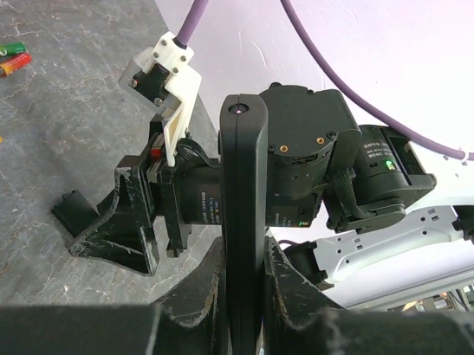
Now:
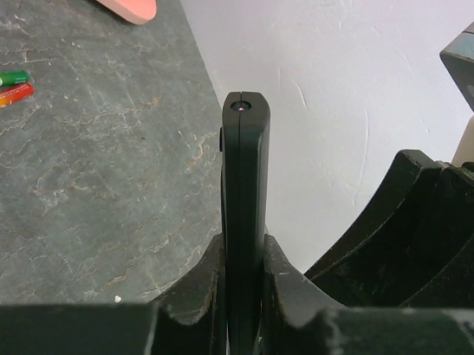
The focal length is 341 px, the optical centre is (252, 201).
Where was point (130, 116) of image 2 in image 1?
[109, 80]
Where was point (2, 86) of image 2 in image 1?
[6, 55]
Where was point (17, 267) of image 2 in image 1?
[43, 197]
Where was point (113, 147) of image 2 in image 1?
[99, 107]
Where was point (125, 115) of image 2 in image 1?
[105, 80]
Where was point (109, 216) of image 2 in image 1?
[104, 163]
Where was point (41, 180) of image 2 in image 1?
[48, 133]
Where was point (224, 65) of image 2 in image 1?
hidden
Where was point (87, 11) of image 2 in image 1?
out of view
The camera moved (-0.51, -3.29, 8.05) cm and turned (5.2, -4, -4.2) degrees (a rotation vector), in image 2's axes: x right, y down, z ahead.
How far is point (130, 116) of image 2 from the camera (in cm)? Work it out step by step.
Same point in image 1: (109, 80)
Lens distortion: small
With the camera's turn undone = (109, 80) rotated by (-5.2, 4, 4.2) degrees = (147, 108)
Disparity in x = 147 - 130 = 17 px
Pixels from centre = 147 - 252 = -105 px
Depth = (focal length · move right - pixels from centre · move ahead) / disparity = (341 · (-0.51) - (-105) · 8.05) / 17 = (-173.91 - (-845.25)) / 17 = 671.34 / 17 = 39.5 cm
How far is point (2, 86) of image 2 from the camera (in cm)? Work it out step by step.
Same point in image 1: (6, 55)
Lens distortion: small
With the camera's turn undone = (6, 55) rotated by (-5.2, 4, 4.2) degrees = (57, 81)
Disparity in x = 57 - 2 = 55 px
Pixels from centre = 57 - 252 = -195 px
Depth = (focal length · move right - pixels from centre · move ahead) / disparity = (341 · (-0.51) - (-195) · 8.05) / 55 = (-173.91 - (-1569.75)) / 55 = 1395.84 / 55 = 25.4 cm
